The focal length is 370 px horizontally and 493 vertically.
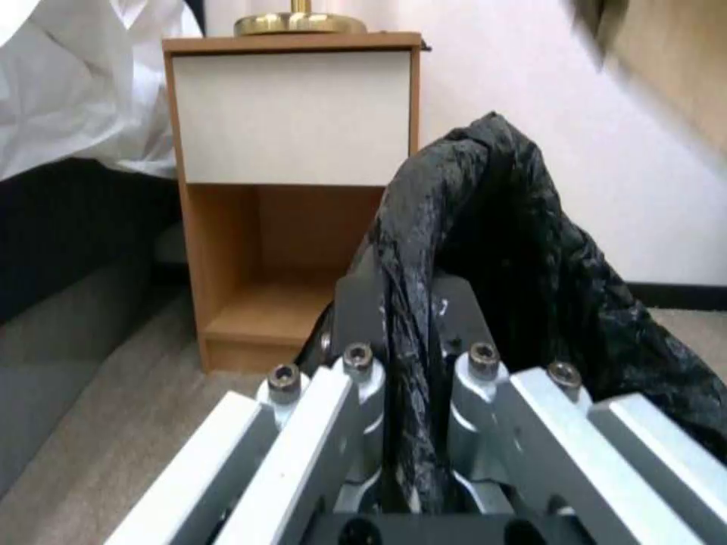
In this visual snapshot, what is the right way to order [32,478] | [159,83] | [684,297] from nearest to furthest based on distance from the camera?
1. [32,478]
2. [159,83]
3. [684,297]

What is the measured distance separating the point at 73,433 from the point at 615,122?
1.103 metres

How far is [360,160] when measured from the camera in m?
0.561

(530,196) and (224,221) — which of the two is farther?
(224,221)

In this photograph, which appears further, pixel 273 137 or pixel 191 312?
pixel 191 312

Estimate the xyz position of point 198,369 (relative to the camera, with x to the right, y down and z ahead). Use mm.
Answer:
(-310, 141, 703)

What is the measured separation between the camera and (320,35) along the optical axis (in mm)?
521

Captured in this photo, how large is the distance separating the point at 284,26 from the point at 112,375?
0.564 metres

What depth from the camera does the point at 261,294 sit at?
801 millimetres

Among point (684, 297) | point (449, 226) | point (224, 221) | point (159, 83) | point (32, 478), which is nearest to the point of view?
point (449, 226)

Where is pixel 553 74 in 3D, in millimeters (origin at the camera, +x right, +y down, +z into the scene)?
(410, -314, 777)

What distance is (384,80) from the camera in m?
0.527

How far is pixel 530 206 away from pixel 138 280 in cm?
92.1

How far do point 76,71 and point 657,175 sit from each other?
3.415ft

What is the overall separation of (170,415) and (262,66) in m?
0.441

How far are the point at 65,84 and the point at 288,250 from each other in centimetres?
56.7

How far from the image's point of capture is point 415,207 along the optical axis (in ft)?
0.425

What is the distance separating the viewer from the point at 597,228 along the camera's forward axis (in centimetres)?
84.8

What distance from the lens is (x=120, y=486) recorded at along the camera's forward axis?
1.609 feet

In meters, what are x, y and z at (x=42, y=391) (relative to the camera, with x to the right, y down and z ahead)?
(-0.468, 0.133, 0.540)

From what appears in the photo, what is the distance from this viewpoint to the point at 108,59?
412 millimetres

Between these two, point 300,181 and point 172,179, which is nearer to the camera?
point 300,181

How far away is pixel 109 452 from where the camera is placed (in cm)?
53.8
